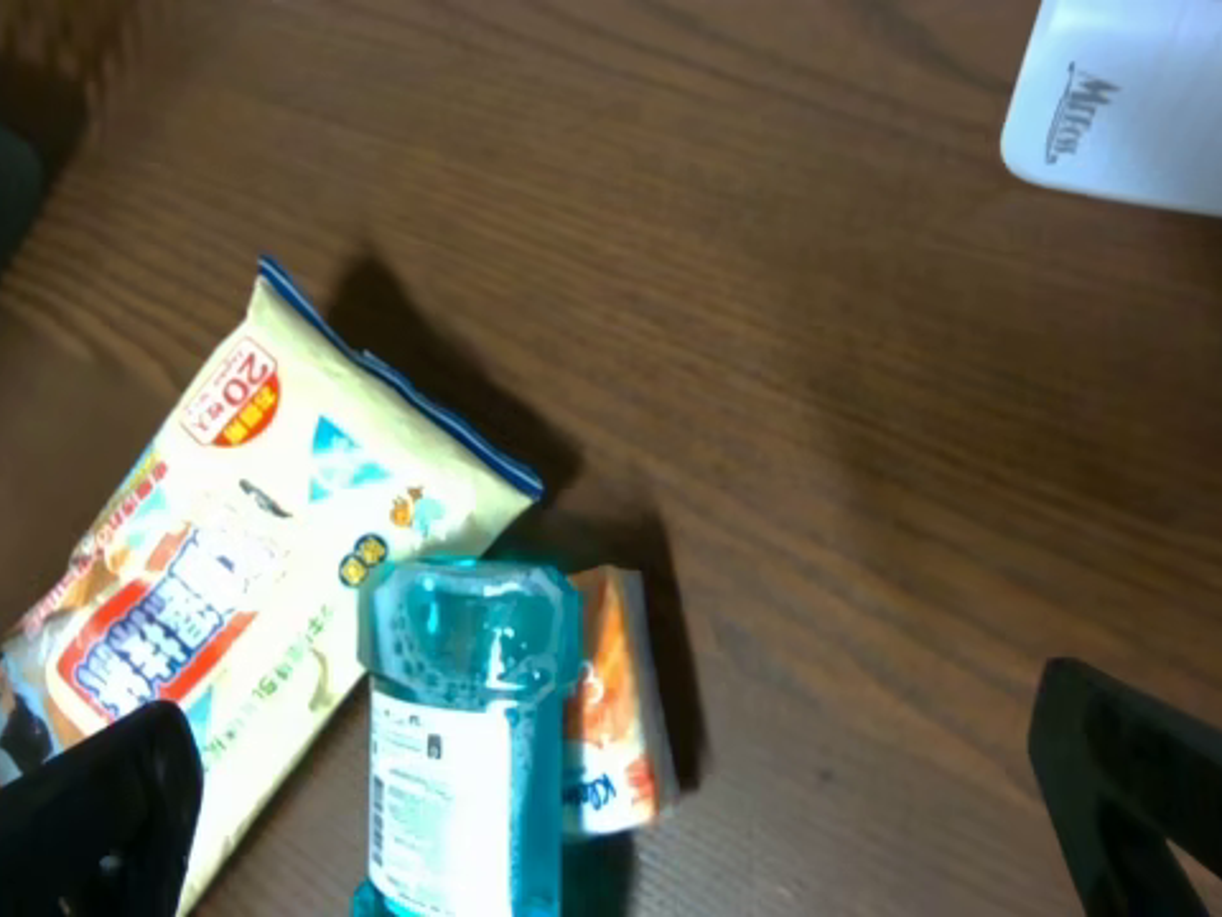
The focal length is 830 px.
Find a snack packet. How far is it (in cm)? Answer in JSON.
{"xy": [311, 475], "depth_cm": 27.5}
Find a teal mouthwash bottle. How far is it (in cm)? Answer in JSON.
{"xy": [472, 622], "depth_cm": 23.0}
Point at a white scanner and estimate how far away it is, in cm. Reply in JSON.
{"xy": [1205, 105], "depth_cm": 21.8}
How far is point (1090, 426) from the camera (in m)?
0.25
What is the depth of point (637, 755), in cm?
23.1
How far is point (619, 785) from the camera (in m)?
0.23
